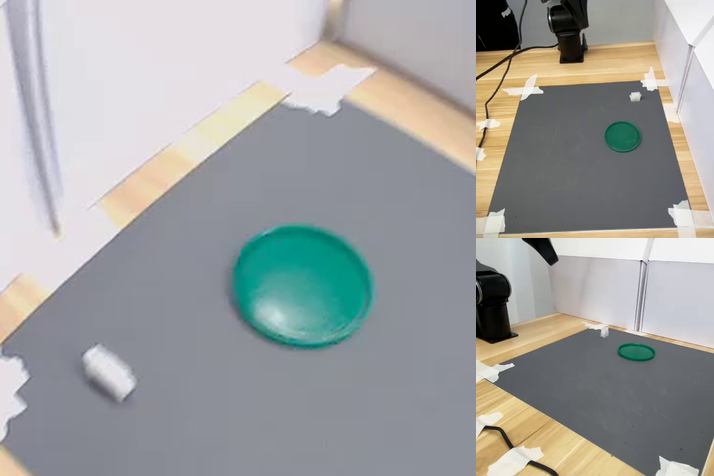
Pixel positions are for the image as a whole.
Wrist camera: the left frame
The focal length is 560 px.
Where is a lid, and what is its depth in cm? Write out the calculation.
Location: (304, 287)
Edges: (233, 287), (374, 287)
Size in the image = 374 − 233 = 141 px
True size ≈ 8.6 cm
Distance from the camera = focal length × true size / size in the image = 560 × 8.6 / 141 = 34.2 cm
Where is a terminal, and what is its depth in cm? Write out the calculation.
Location: (109, 374)
Edges: (83, 352), (131, 392)
Size in the image = √((131 − 83)² + (392 − 352)²) = 62 px
True size ≈ 3.2 cm
Distance from the camera = focal length × true size / size in the image = 560 × 3.2 / 62 = 28.9 cm
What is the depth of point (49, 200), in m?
0.320
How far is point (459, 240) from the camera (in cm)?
36.6
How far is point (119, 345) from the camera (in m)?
0.306
